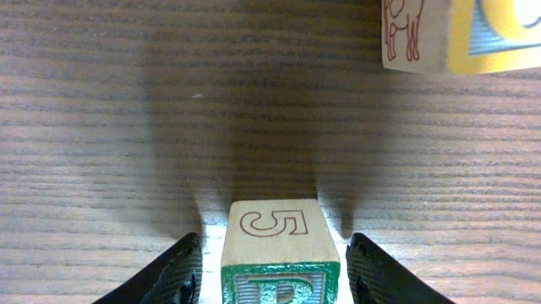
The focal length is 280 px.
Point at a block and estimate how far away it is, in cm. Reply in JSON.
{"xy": [281, 261], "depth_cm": 6.7}
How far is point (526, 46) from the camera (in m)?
0.052
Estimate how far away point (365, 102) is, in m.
0.085
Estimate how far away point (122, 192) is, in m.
0.091
